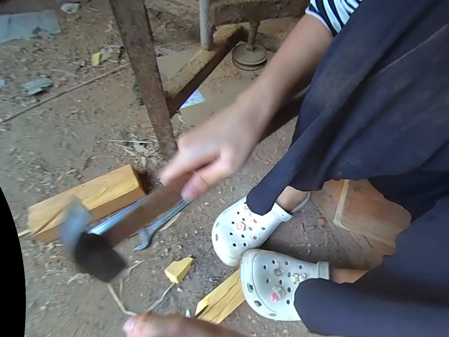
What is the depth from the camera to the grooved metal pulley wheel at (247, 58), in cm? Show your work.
Edges: (231, 54), (267, 54)
Physical size parallel to the image plane ≈ 8.8 cm
Size in the image = 267 - 231 = 36 px
Focal length ≈ 210 px
Distance from the camera = focal length * physical size / size in the image = 210 * 8.8 / 36 = 51.3 cm
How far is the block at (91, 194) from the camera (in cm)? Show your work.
Edges: (28, 228), (140, 179)
Physical size parallel to the image plane ≈ 25.9 cm
Size in the image = sqrt((140 - 28)^2 + (228 - 179)^2) = 122 px
Distance from the camera = focal length * physical size / size in the image = 210 * 25.9 / 122 = 44.6 cm
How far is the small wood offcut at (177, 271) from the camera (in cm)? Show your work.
Edges: (193, 258), (170, 281)
Physical size parallel to the image plane ≈ 6.3 cm
Size in the image = sqrt((193 - 170)^2 + (281 - 258)^2) = 33 px
Distance from the camera = focal length * physical size / size in the image = 210 * 6.3 / 33 = 40.1 cm
